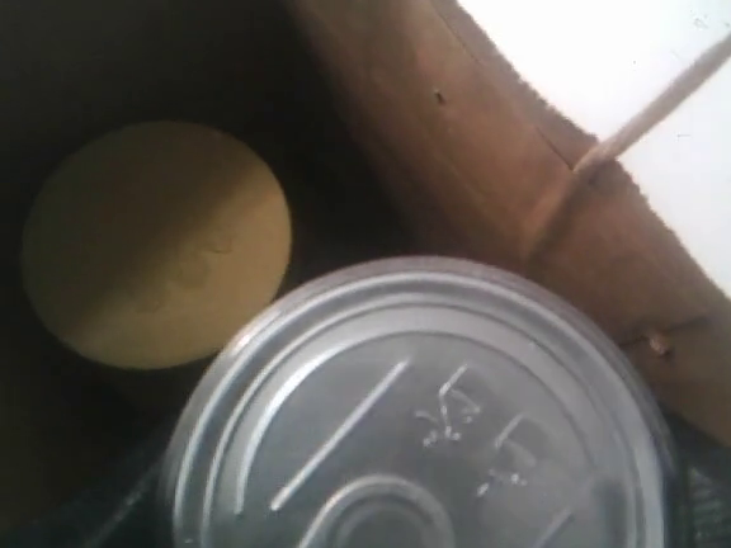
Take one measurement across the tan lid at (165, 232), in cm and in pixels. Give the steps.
Real size ≈ 8.7 cm
Edge pixels: (56, 336), (251, 151)
Size in the image = √((251 − 56)² + (336 − 151)²) = 269 px
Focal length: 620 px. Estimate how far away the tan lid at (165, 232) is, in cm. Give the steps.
Distance = focal length × real size / size in the image = 620 × 8.7 / 269 = 20.1 cm
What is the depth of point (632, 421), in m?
0.096
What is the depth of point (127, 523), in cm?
8.6
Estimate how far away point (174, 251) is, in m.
0.210
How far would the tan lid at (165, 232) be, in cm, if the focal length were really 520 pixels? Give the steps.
Distance = focal length × real size / size in the image = 520 × 8.7 / 269 = 16.8 cm
